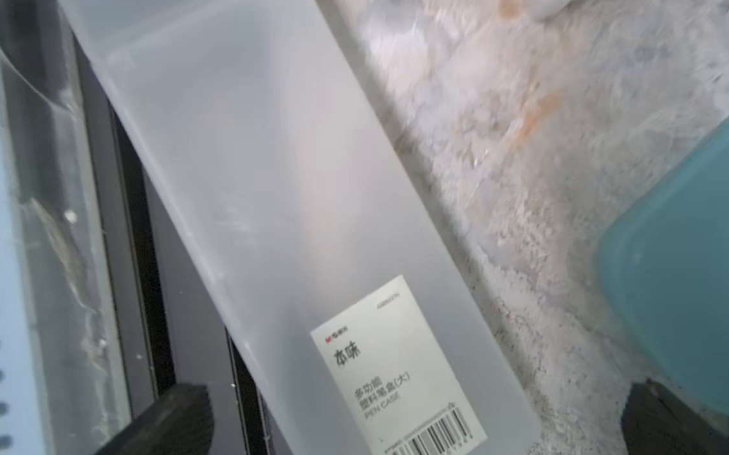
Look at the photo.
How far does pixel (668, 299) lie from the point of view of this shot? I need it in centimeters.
Approx. 15.1 centimeters
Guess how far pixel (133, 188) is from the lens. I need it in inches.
Approx. 6.9 inches
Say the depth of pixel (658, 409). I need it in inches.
Approx. 3.5 inches
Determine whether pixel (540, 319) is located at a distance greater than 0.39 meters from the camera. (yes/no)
No
